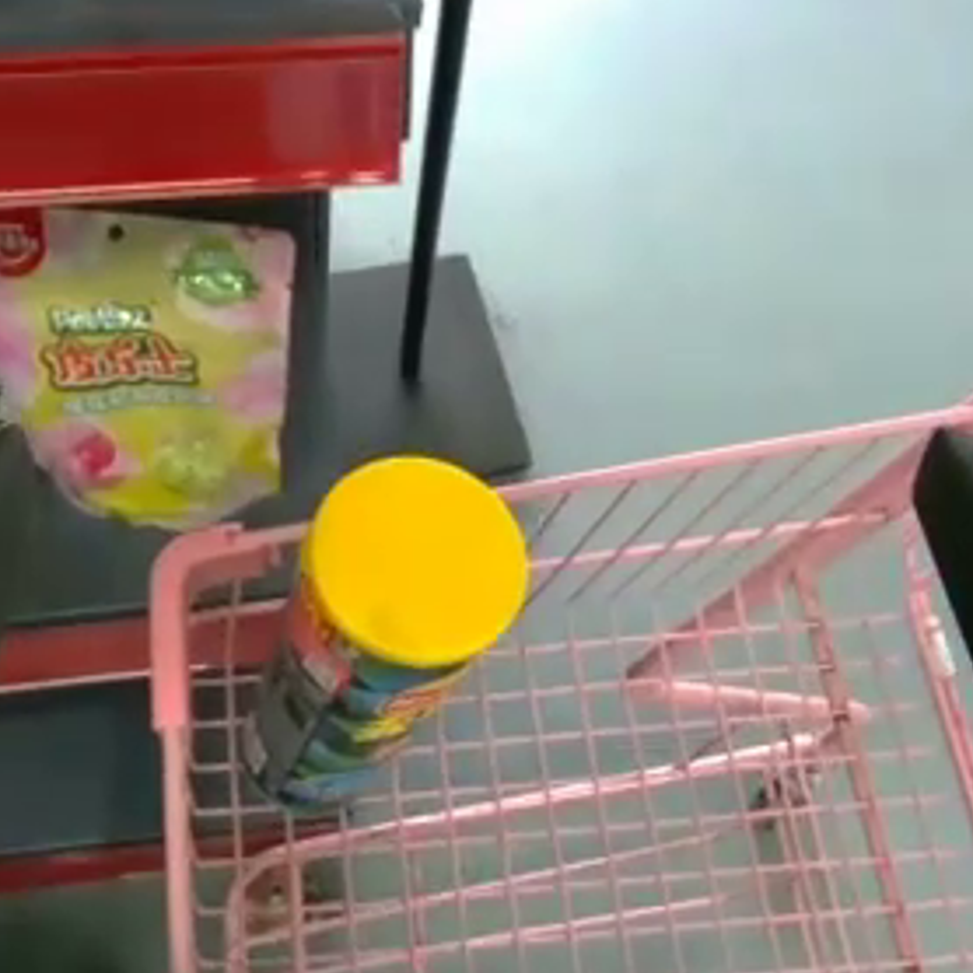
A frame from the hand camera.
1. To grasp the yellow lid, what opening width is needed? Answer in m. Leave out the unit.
0.066
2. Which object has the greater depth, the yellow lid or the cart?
cart
